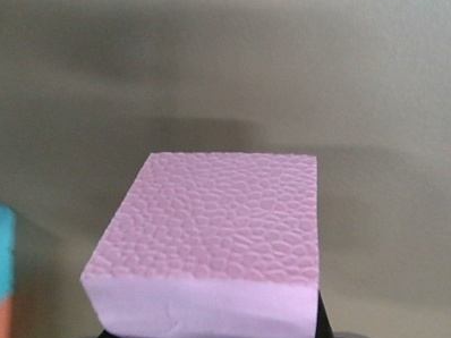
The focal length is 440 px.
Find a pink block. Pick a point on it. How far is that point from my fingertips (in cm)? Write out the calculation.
Where the fingertips would meet: at (226, 306), depth ≈ 16.4 cm
Pink block: at (201, 272), depth ≈ 10.2 cm
Ahead = object depth - fingertip depth = 10.2 - 16.4 = -6.2 cm
Right of the fingertips ≈ -0.2 cm
Down from the fingertips ≈ -3.0 cm
Distance = √(ahead² + right² + down²) = √((-6.2)² + (-0.2)² + (-3.0)²) = 6.9 cm
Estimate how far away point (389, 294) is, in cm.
23.5
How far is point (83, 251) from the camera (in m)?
0.255
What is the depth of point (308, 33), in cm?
19.5
